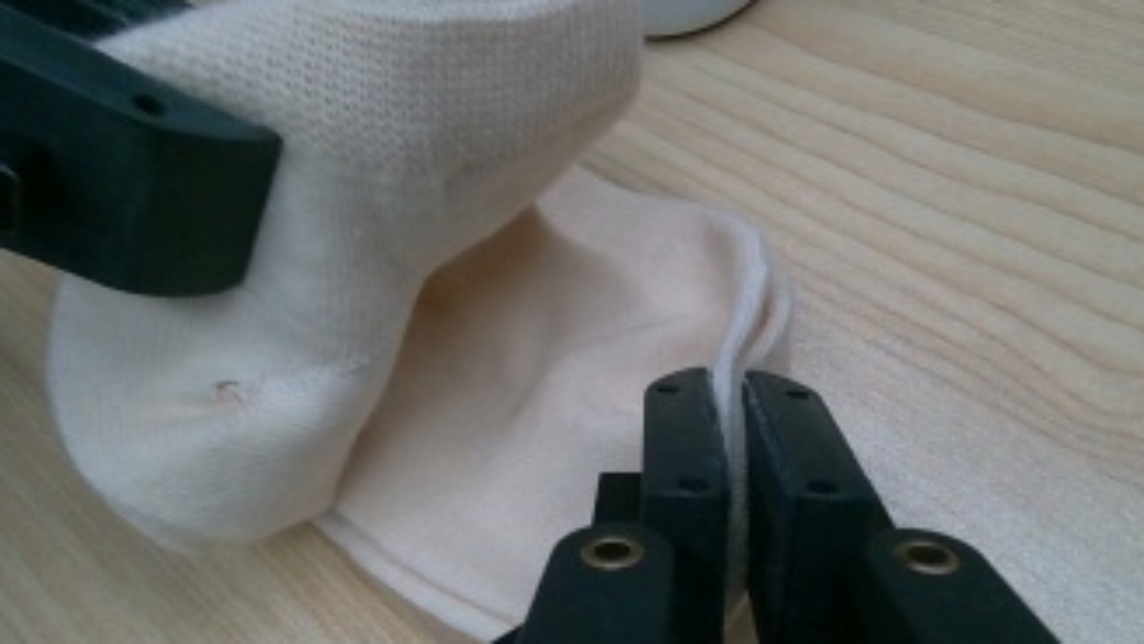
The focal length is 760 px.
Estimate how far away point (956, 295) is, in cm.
13.6
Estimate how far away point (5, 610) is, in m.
0.126
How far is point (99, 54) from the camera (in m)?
0.075
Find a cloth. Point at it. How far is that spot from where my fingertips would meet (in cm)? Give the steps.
Where the fingertips would meet: pixel (723, 453), depth: about 11.2 cm
Cloth: pixel (435, 96), depth: about 8.6 cm
Ahead = object depth - fingertip depth = 8.6 - 11.2 = -2.6 cm
Right of the fingertips: about -3.5 cm
Down from the fingertips: about -4.2 cm
Straight-line distance = sqrt(ahead^2 + right^2 + down^2) = sqrt((-2.6)^2 + (-3.5)^2 + (-4.2)^2) = 6.1 cm
